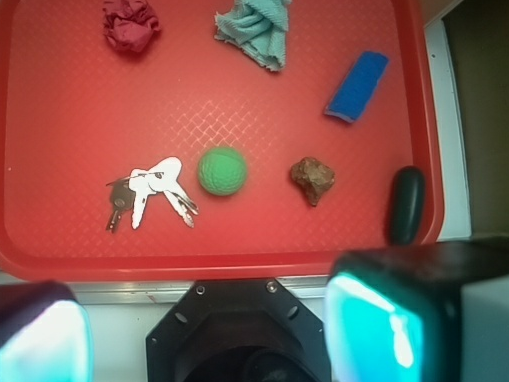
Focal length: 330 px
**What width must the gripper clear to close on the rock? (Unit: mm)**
35

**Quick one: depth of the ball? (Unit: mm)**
258

